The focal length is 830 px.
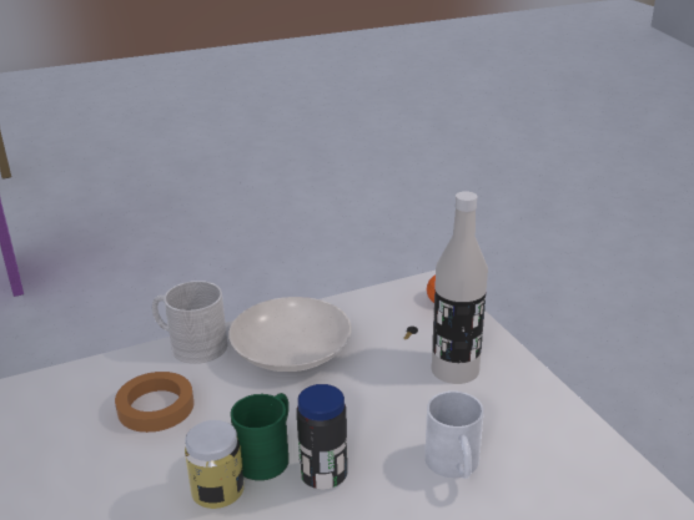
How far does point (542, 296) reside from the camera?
2.85 metres

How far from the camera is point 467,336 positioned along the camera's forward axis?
4.023ft

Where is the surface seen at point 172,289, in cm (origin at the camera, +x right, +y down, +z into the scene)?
(-27.7, 4.8, 133.7)

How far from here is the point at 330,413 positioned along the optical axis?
1.02m

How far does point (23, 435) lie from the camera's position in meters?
1.19

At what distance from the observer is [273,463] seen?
3.586ft

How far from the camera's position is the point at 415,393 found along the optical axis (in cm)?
125.2

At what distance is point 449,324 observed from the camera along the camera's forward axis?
1220mm

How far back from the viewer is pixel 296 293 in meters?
2.89

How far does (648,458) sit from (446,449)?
51.03 inches

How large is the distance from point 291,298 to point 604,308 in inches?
65.87

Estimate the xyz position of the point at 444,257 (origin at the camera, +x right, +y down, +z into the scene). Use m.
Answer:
(0.141, -0.004, 1.191)

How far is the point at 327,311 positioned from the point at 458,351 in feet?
0.85

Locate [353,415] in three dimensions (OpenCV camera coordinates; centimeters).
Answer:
(1.0, 22.8, 121.0)

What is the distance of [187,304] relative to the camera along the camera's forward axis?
53.93 inches

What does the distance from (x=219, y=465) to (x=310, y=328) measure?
410 millimetres
